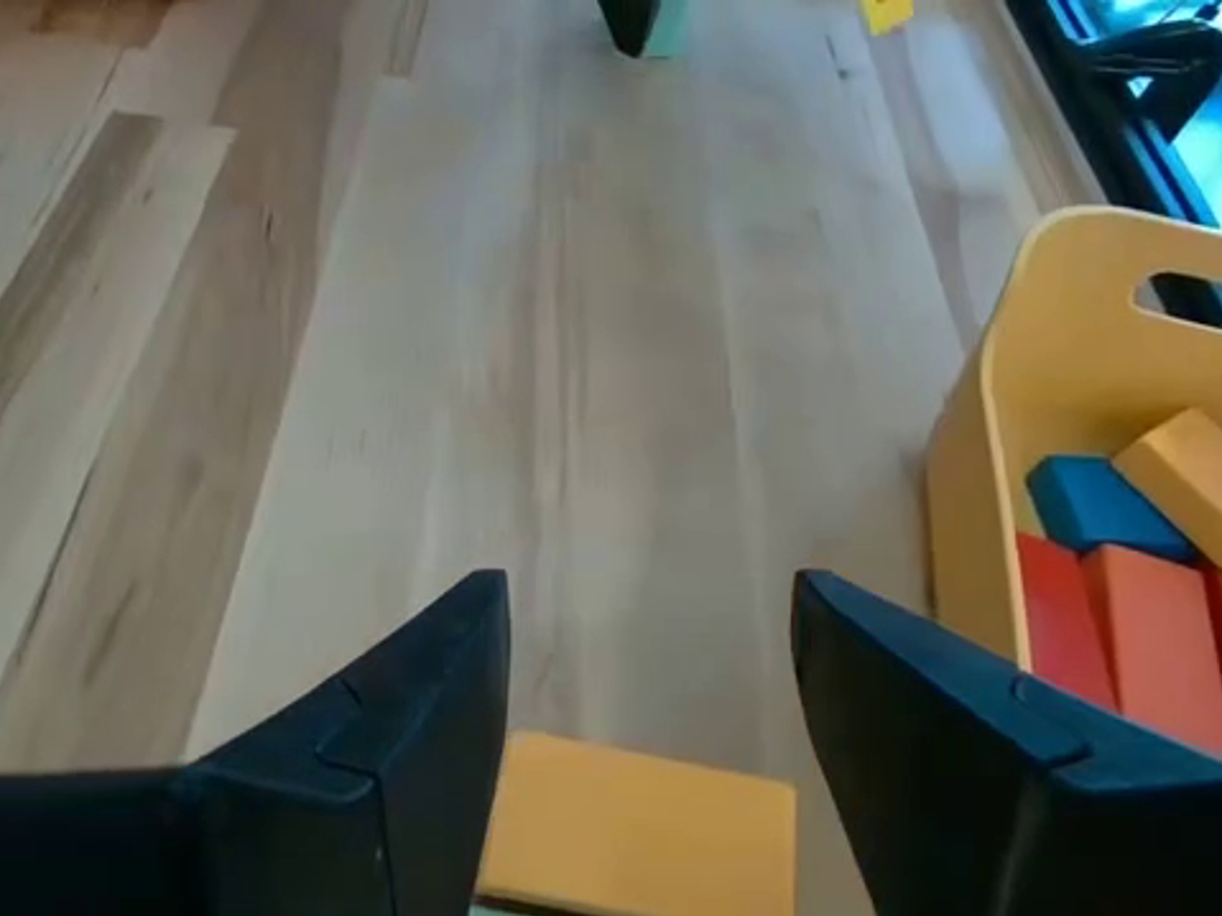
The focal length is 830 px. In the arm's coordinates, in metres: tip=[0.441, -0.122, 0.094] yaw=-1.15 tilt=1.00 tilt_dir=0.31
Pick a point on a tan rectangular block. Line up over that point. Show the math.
Tan rectangular block: at (633, 822)
Where the gripper would land: (576, 762)
Error right in the image ≈ 0.012 m
Error up in the image ≈ -0.011 m
Image right, in the arm's axes = (cos(yaw), sin(yaw)) = (cos(-1.15), sin(-1.15)) = (0.408, -0.913)
Image up, in the arm's axes = (-sin(yaw), cos(yaw)) = (0.913, 0.408)
Move = error right × image right + error up × image up = 0.012 × (0.408, -0.913) + (-0.011) × (0.913, 0.408) = (-0.005, -0.015) m
Target = tip + move = (0.441, -0.122) + (-0.005, -0.015) = (0.436, -0.137) m
Distance to move = √((-0.005)² + (-0.015)²) = 0.016 m
Lined up already (within 0.02 m)? 0.016 < 0.02, so yes
